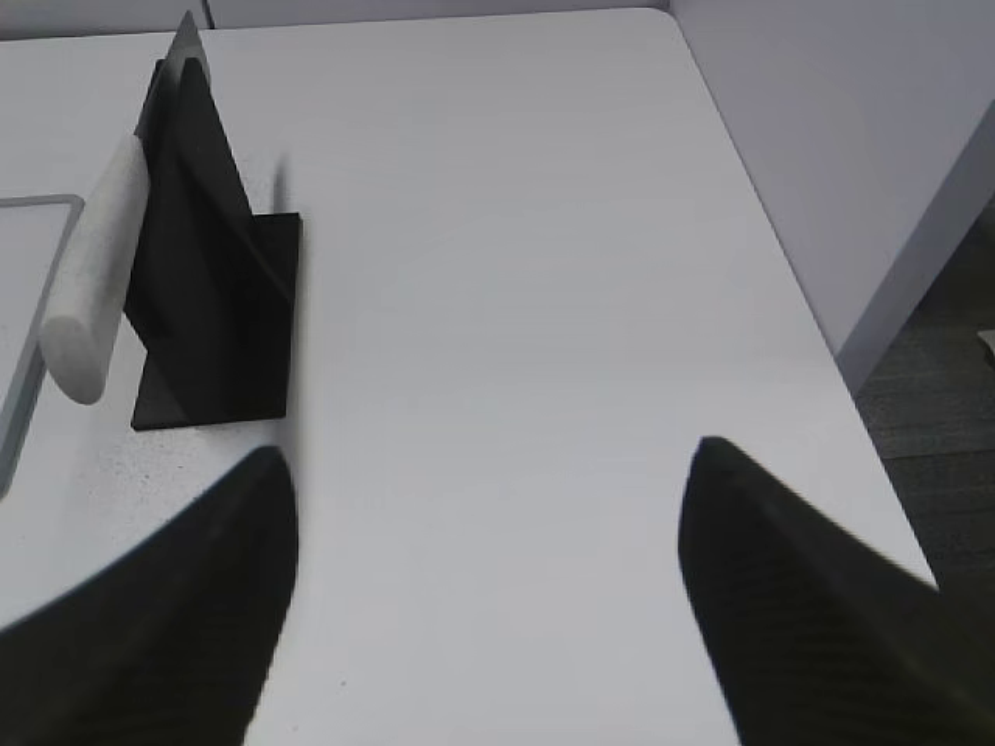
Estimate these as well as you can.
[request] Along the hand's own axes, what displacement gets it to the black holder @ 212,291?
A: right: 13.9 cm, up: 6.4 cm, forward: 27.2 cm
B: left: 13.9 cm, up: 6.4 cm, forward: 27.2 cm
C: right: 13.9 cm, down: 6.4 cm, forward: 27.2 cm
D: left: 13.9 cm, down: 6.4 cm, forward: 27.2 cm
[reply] D: left: 13.9 cm, down: 6.4 cm, forward: 27.2 cm
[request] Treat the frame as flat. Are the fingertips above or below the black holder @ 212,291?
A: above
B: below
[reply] B: below
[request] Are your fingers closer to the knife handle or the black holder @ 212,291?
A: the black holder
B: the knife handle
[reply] B: the knife handle
